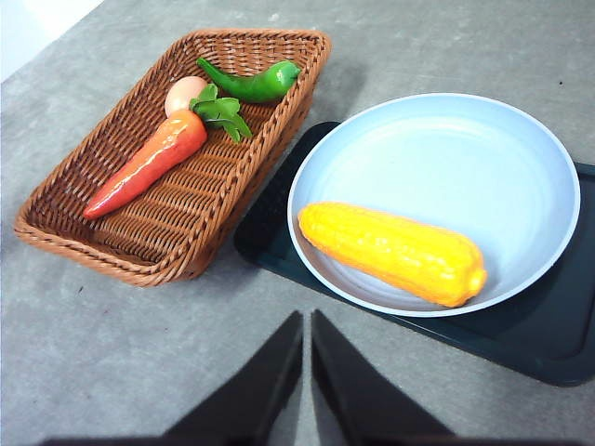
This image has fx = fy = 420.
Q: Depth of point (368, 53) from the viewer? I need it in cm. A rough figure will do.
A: about 47 centimeters
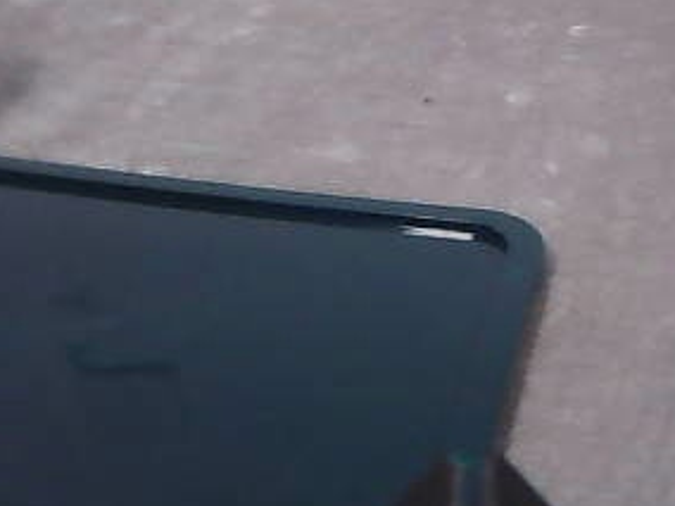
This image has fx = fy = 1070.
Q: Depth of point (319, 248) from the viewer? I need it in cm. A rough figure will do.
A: about 37 centimeters
